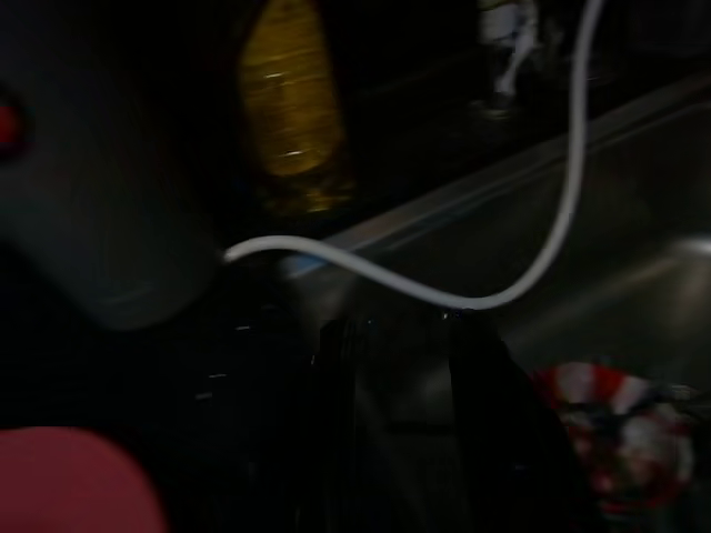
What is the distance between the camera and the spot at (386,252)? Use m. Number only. 0.373
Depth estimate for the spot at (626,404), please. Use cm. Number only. 39.8
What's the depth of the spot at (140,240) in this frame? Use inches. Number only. 10.7
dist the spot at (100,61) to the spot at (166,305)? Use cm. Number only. 14.9
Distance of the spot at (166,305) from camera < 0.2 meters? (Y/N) N
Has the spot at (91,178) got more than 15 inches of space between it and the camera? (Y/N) N
